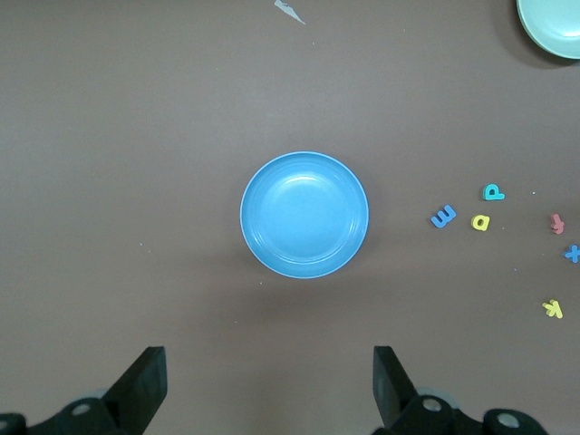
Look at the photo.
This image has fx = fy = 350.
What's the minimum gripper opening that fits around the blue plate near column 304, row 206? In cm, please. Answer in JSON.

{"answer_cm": 19.6}

